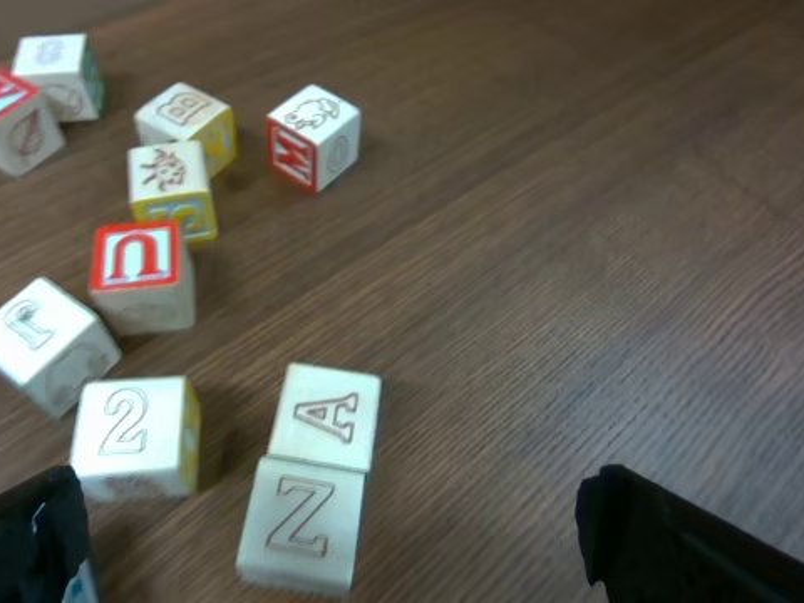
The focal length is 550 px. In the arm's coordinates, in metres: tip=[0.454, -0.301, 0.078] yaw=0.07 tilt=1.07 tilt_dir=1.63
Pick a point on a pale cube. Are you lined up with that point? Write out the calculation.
Pale cube: at (304, 510)
Going straight down, the gripper lands at: (333, 554)
Offset right in the image: about -0.008 m
Offset up in the image: about 0.011 m
Image right, in the arm's axes = (cos(yaw), sin(yaw)) = (cos(0.07), sin(0.07)) = (0.998, 0.070)
Image up, in the arm's axes = (-sin(yaw), cos(yaw)) = (-0.070, 0.998)
Move = offset right * image right + offset up * image up = -0.008 * (0.998, 0.070) + 0.011 * (-0.070, 0.998) = (-0.009, 0.010) m
Goal = tip + move = (0.454, -0.301) + (-0.009, 0.010) = (0.445, -0.291) m
Distance to move = sqrt((-0.009)^2 + 0.010^2) = 0.013 m
Lined up (within 0.02 m)? 0.013 < 0.02, so yes
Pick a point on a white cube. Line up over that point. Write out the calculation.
White cube: at (44, 340)
Going straight down, the gripper lands at: (333, 554)
Offset right in the image: about -0.093 m
Offset up in the image: about 0.061 m
Image right, in the arm's axes = (cos(yaw), sin(yaw)) = (cos(0.07), sin(0.07)) = (0.998, 0.070)
Image up, in the arm's axes = (-sin(yaw), cos(yaw)) = (-0.070, 0.998)
Move = offset right * image right + offset up * image up = -0.093 * (0.998, 0.070) + 0.061 * (-0.070, 0.998) = (-0.097, 0.054) m
Goal = tip + move = (0.454, -0.301) + (-0.097, 0.054) = (0.357, -0.247) m
Distance to move = sqrt((-0.097)^2 + 0.054^2) = 0.111 m
Lined up before the move (within 0.02 m)? 0.111 >= 0.02, so no
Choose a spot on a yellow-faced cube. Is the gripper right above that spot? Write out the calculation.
Yellow-faced cube: at (170, 195)
Going straight down, the gripper lands at: (333, 554)
Offset right in the image: about -0.065 m
Offset up in the image: about 0.127 m
Image right, in the arm's axes = (cos(yaw), sin(yaw)) = (cos(0.07), sin(0.07)) = (0.998, 0.070)
Image up, in the arm's axes = (-sin(yaw), cos(yaw)) = (-0.070, 0.998)
Move = offset right * image right + offset up * image up = -0.065 * (0.998, 0.070) + 0.127 * (-0.070, 0.998) = (-0.074, 0.122) m
Goal = tip + move = (0.454, -0.301) + (-0.074, 0.122) = (0.380, -0.179) m
Distance to move = sqrt((-0.074)^2 + 0.122^2) = 0.143 m
Lined up (within 0.02 m)? 0.143 >= 0.02, so no
